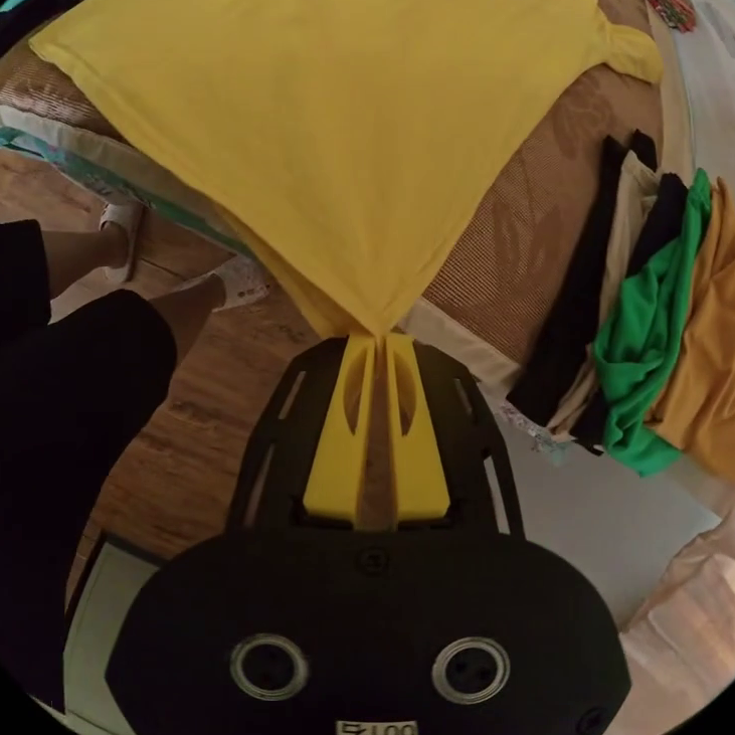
the spot at pixel (x=278, y=573) range from camera (centimetres)	4.5
point-to-point distance the spot at pixel (x=426, y=435)–the spot at pixel (x=609, y=357) (centimetres)	27.0
depth order the spot at pixel (x=426, y=435) vs the spot at pixel (x=184, y=267) - farther	spot at pixel (x=184, y=267)
farther from camera (the spot at pixel (x=573, y=190) vs the spot at pixel (x=258, y=388))	spot at pixel (x=258, y=388)
depth of the spot at pixel (x=609, y=357) (centimetres)	22.1
the spot at pixel (x=544, y=160) camera range (centimetres)	20.9
real distance the spot at pixel (x=258, y=388) to the spot at pixel (x=278, y=573) (centimetres)	97.7
